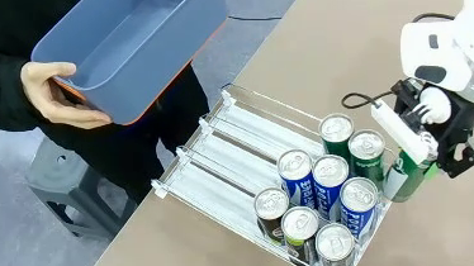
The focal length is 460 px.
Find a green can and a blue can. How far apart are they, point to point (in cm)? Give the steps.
Green can: at (336, 127), depth ≈ 64.8 cm
Blue can: at (359, 193), depth ≈ 59.2 cm
Gap in the image plane ≈ 9.3 cm
Depth gap = 64.8 - 59.2 = 5.6 cm
Total distance = √(gap in the image plane² + depth gap²) = √(9.3² + 5.6²) = 10.9 cm
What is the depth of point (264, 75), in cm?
91.5
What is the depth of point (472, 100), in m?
0.411
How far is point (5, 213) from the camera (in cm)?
206.3
